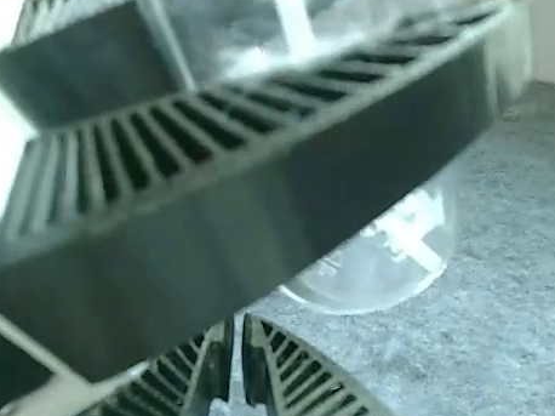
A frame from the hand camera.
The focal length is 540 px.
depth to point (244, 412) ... 25.4 centimeters
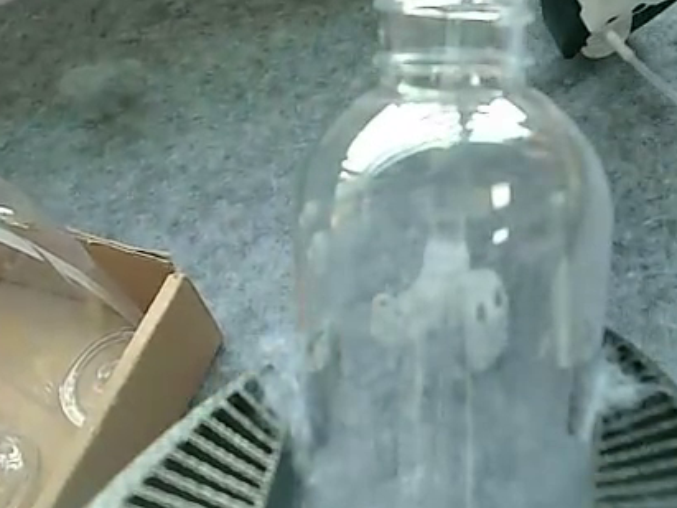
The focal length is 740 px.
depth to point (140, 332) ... 21.8 centimeters
